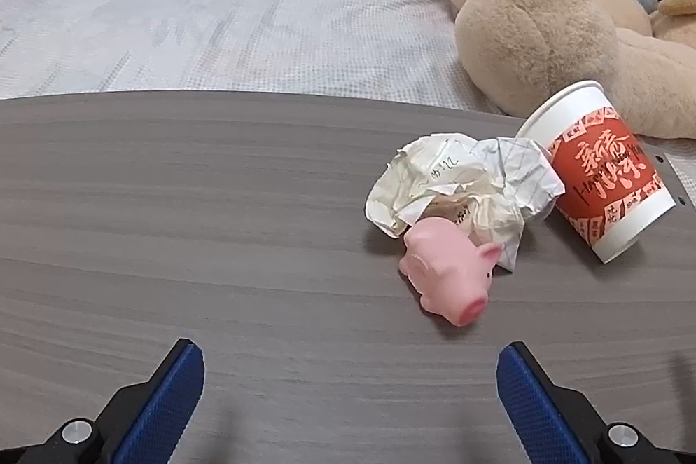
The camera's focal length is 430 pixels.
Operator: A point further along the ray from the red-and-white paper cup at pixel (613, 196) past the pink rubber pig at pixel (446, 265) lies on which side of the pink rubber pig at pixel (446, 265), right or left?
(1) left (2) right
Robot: 1
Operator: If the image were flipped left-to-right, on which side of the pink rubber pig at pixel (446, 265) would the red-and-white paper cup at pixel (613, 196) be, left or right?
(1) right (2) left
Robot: 2
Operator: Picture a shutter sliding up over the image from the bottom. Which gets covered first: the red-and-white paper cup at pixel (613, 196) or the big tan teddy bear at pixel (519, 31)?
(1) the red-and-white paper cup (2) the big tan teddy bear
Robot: 1
